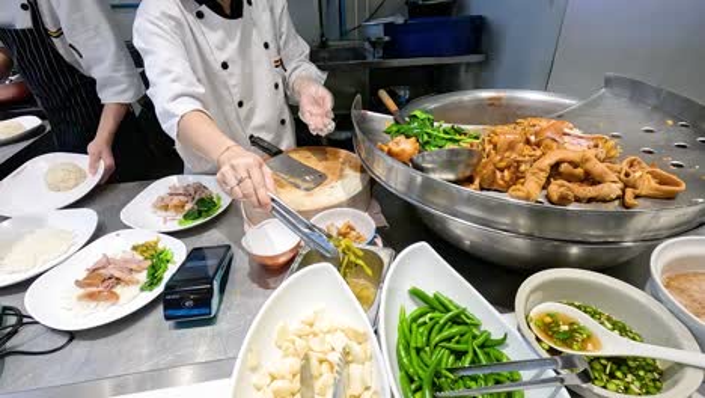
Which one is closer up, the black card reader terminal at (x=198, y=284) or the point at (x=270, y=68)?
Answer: The closer one is the black card reader terminal at (x=198, y=284).
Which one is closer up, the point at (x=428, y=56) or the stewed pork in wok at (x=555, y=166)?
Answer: The closer one is the stewed pork in wok at (x=555, y=166).
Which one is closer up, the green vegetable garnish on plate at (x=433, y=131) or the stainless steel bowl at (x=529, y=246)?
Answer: The closer one is the stainless steel bowl.
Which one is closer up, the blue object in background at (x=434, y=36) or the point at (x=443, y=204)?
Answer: The closer one is the point at (x=443, y=204).
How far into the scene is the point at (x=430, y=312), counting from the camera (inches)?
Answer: 21.8 in, roughly.
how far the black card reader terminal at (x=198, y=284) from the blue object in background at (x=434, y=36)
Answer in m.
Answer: They're about 1.587 m apart.
